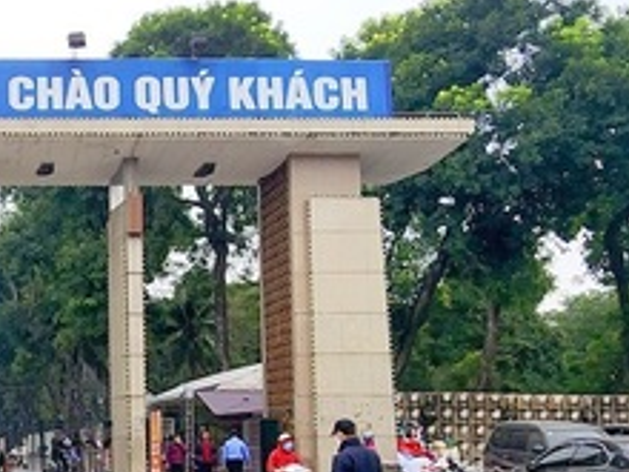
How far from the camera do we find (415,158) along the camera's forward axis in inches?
985

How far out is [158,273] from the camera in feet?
123

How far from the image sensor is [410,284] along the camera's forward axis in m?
38.5

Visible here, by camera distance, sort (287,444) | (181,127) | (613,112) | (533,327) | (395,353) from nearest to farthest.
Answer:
(287,444) → (181,127) → (613,112) → (395,353) → (533,327)

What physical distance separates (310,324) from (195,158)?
433 cm

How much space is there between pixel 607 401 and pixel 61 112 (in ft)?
47.9

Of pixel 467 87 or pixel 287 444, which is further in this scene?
pixel 467 87

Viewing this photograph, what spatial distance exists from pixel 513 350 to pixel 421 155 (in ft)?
77.4

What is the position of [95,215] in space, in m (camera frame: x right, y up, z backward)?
(-6.88, 0.70, -34.68)

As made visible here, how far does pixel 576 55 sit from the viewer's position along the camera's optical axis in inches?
1279

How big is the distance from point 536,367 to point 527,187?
57.9 ft

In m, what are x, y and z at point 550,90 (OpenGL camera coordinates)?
(5.98, 3.76, -31.88)

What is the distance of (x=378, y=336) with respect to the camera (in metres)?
23.1

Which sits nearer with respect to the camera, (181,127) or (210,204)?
(181,127)

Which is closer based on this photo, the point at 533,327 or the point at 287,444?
the point at 287,444

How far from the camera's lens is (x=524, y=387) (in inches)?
1817

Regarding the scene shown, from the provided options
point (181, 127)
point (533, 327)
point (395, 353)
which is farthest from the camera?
point (533, 327)

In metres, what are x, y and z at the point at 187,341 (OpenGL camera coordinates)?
(-5.20, -4.33, -45.46)

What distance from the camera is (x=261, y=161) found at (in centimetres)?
2433

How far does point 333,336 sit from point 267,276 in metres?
3.14

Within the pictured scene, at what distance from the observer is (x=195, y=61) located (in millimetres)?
23024

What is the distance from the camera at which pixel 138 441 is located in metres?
22.4

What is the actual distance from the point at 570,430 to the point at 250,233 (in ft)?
57.5
